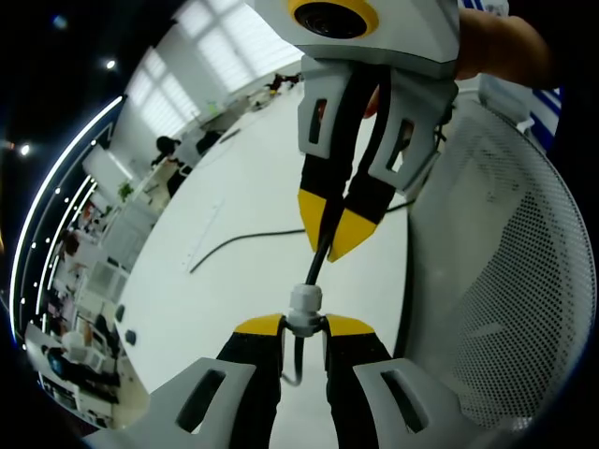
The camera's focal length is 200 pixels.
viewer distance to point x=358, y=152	49 centimeters
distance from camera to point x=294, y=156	61 centimeters
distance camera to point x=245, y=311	35 centimeters
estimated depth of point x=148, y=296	54 centimeters
